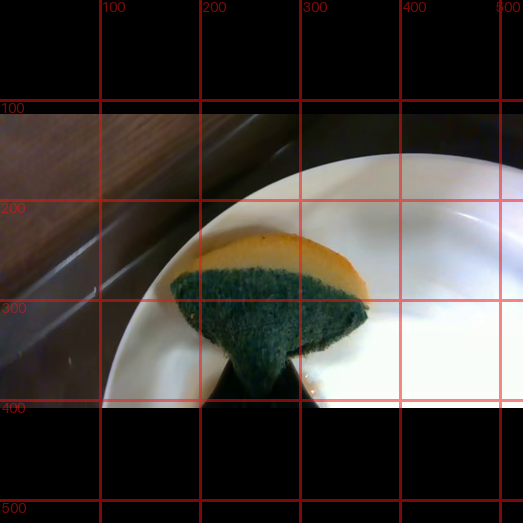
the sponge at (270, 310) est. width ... 0.047m
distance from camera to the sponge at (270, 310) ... 0.071m
